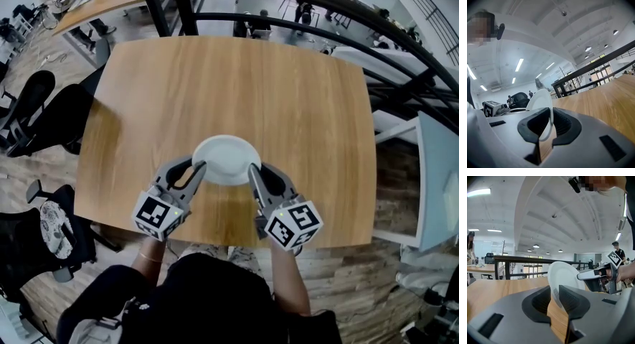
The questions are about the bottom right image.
From the lens, the spot at pixel <537, 240> is about 5.57m away.
The vector from the spot at pixel <538, 240> to the spot at pixel <540, 240> has a length of 0.31m.
From the viewpoint of this photo, the spot at pixel <569, 238> is 5.01m away.
The depth of the spot at pixel <535, 239> is 5.39m.
The spot at pixel <535, 228> appears at a camera distance of 3.69m.
